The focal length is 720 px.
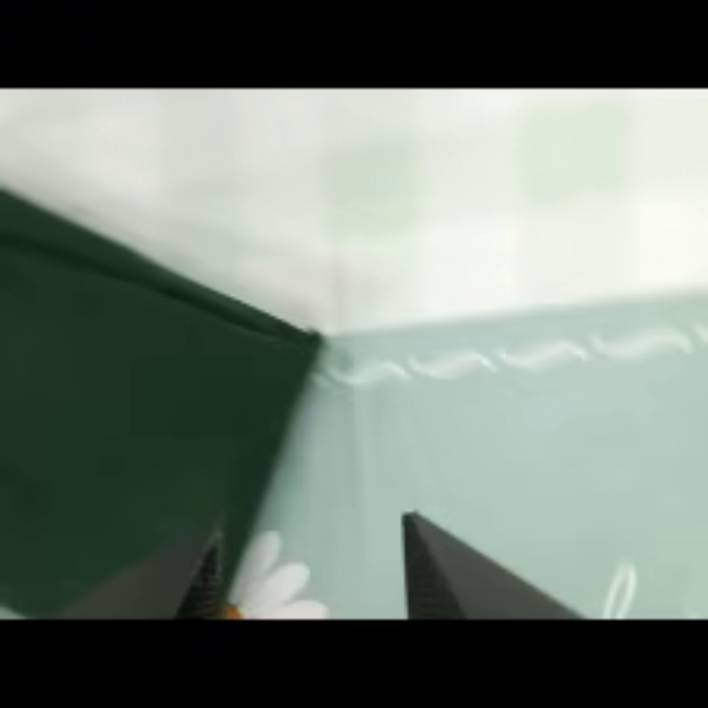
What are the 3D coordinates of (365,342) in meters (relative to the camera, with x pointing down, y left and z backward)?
(-0.022, -0.026, -0.321)

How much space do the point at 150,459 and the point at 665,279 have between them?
24.2cm

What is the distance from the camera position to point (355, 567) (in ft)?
1.087

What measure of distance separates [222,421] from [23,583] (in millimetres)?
138

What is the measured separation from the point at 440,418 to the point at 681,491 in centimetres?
9.6

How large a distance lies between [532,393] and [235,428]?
0.137m

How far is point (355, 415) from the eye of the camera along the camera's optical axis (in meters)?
0.325

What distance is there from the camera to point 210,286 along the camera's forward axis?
346mm

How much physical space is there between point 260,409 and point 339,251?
0.082 m

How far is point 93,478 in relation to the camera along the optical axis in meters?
0.367

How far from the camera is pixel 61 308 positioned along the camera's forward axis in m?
0.366

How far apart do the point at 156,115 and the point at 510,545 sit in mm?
256

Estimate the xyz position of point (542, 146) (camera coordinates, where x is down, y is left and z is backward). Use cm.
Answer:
(-9.8, -9.3, -28.8)

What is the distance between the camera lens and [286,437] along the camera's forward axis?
0.340 metres

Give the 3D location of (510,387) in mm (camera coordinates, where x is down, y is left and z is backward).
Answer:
(-3, -84, -299)

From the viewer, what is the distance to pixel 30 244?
370 millimetres

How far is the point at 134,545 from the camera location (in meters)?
0.365

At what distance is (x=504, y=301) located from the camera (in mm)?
298
